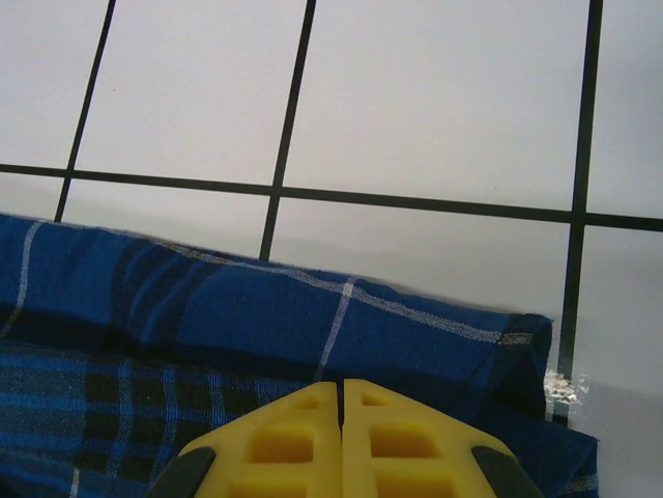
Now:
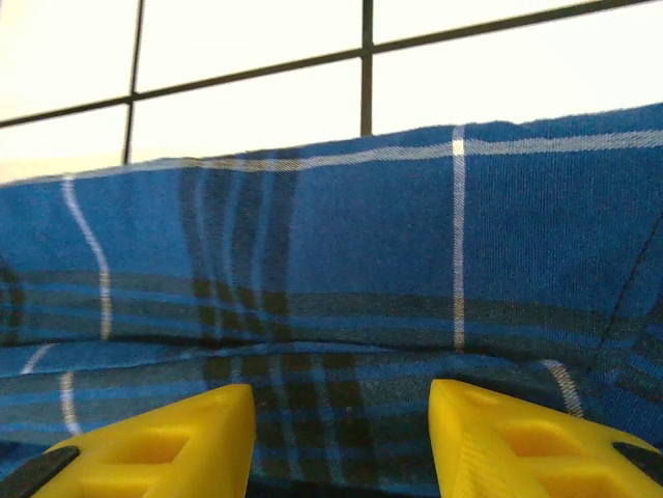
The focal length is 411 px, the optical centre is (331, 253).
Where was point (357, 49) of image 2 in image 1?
[268, 186]
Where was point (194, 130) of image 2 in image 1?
[120, 221]
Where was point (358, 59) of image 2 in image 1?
[268, 196]
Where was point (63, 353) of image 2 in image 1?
out of view
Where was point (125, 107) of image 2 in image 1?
[62, 179]
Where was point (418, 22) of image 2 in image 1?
[323, 177]
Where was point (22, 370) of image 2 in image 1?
out of view
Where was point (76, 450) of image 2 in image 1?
on the gripper
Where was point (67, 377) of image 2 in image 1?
out of view
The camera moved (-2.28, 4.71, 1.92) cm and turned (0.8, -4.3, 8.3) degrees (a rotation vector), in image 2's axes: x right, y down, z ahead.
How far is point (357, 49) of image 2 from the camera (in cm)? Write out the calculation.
Same point in image 1: (268, 186)
Lens distortion: small
Corrected for the turn = (268, 186) rotated by (-0.8, 4.3, -8.3) degrees = (291, 200)
Disparity in y = 200 - 49 = 151 px
Pixels from centre = 200 - 253 = -53 px
Depth = (focal length · move down - pixels from centre · move ahead) / disparity = (411 · 4.71 - (-53) · 1.92) / 151 = (1935.81 - (-101.76)) / 151 = 2037.57 / 151 = 13.5 cm
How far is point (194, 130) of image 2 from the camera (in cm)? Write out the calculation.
Same point in image 1: (120, 221)
Lens distortion: small
Corrected for the turn = (120, 221) rotated by (-0.8, 4.3, -8.3) degrees = (156, 255)
Disparity in y = 255 - 130 = 125 px
Pixels from centre = 255 - 253 = 2 px
Depth = (focal length · move down - pixels from centre · move ahead) / disparity = (411 · 4.71 - 2 · 1.92) / 125 = (1935.81 - 3.84) / 125 = 1931.97 / 125 = 15.5 cm
